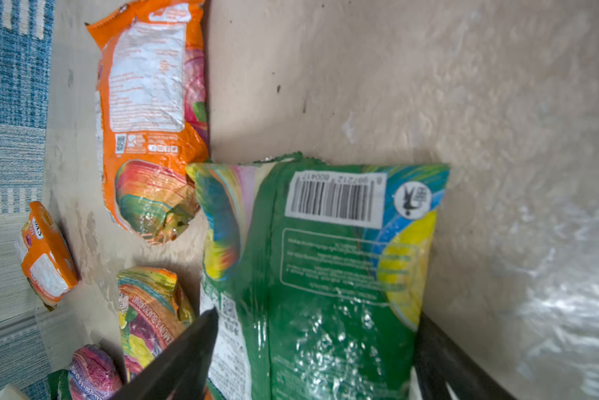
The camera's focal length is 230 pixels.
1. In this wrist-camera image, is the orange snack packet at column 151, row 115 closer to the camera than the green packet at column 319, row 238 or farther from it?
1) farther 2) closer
1) farther
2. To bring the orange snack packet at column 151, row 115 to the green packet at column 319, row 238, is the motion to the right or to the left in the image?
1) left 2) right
2) right
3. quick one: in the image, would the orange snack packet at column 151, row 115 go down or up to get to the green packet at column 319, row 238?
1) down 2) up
1) down
